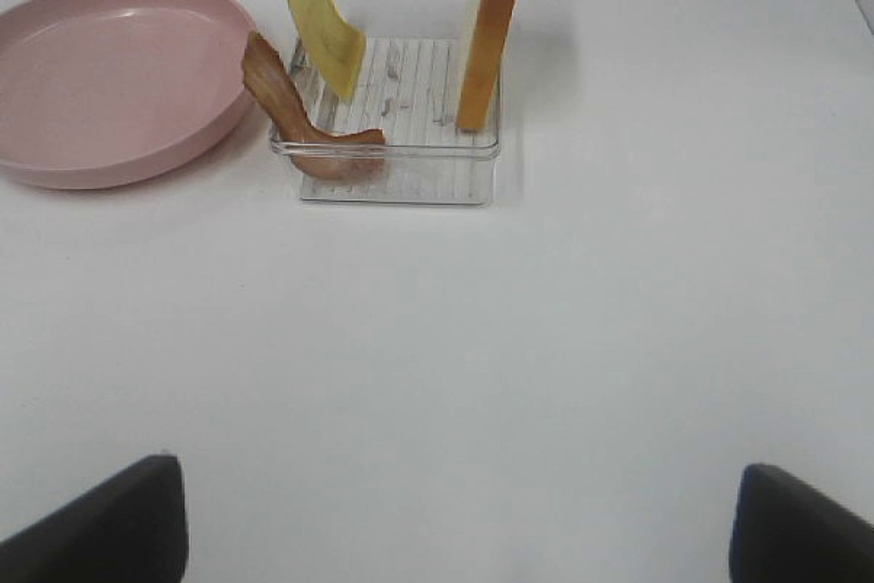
1. Teleop check — nudging the hand 90cm forward, would it still be short of the yellow cheese slice at (x=335, y=44)?
a. No
b. Yes
a.
2. My fingers vs the yellow cheese slice at (x=335, y=44): how far apart, left to right?
a. right by 8.0cm
b. left by 8.0cm
b.
